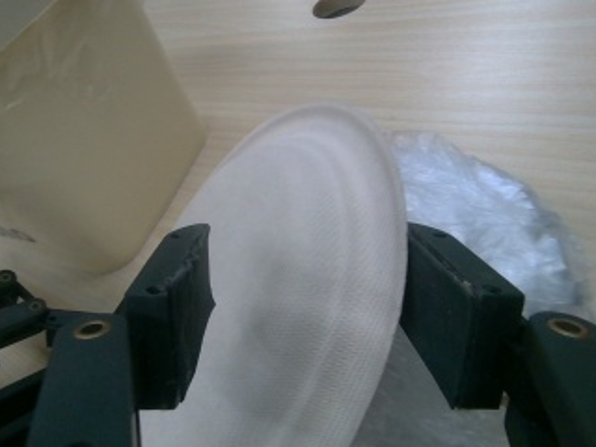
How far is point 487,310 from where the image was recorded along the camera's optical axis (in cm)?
7.1

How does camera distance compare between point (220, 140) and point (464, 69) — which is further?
point (220, 140)

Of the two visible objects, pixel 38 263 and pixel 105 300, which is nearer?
pixel 105 300

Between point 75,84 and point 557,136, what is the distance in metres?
0.245

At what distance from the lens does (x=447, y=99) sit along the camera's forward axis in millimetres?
252

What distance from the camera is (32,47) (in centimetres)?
17.1

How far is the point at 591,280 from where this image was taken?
0.171 metres

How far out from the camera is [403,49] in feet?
0.967

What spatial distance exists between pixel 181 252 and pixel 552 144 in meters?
0.204

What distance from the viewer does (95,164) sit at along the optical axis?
0.213 m

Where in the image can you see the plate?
[310, 280]

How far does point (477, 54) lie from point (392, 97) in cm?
6.0

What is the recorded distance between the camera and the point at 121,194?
0.232m

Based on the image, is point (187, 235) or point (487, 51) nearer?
point (187, 235)

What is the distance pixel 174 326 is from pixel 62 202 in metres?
0.170

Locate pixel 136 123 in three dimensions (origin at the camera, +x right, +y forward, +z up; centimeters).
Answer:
(-9.6, 23.3, 5.9)

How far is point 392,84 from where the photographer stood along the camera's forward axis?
276 millimetres

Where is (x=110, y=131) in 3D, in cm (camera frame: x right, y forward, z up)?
(-10.5, 21.8, 5.1)
